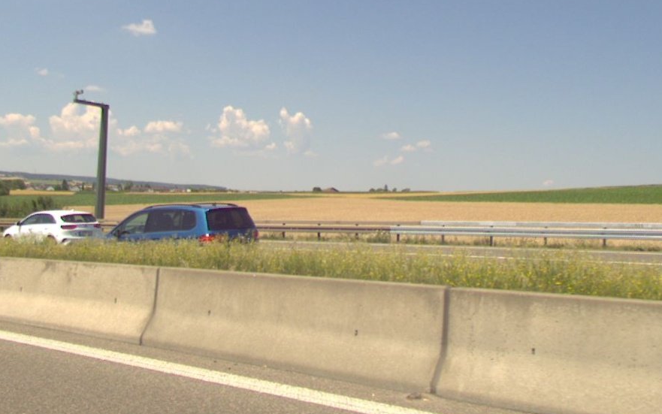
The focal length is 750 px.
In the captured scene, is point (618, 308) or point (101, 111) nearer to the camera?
point (618, 308)

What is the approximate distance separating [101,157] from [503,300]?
41756mm

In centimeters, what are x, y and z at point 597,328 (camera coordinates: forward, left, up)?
(526, -179, -80)

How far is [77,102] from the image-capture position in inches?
1695

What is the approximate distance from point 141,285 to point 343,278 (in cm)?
229

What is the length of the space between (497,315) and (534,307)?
30 centimetres

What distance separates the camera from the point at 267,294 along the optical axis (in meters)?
7.01

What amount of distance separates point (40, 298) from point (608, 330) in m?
6.89

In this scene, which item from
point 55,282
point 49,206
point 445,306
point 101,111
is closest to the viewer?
point 445,306

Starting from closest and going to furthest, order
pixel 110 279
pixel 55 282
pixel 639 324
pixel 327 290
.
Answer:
pixel 639 324 < pixel 327 290 < pixel 110 279 < pixel 55 282

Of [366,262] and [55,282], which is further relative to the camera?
[55,282]

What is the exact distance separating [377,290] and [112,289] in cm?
362

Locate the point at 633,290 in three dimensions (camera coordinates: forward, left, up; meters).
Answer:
(6.37, -2.46, -0.66)

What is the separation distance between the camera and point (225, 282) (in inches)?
291

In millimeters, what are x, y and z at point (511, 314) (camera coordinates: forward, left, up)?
(5621, -1307, -767)

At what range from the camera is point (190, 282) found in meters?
7.69

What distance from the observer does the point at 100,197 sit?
4438 cm

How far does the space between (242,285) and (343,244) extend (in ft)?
6.14

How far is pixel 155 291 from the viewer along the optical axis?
26.1 feet

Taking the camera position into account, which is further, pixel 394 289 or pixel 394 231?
pixel 394 231

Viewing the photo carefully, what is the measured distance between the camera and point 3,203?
52.5 m

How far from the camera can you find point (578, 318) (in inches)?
210

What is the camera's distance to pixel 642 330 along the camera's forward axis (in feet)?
16.8
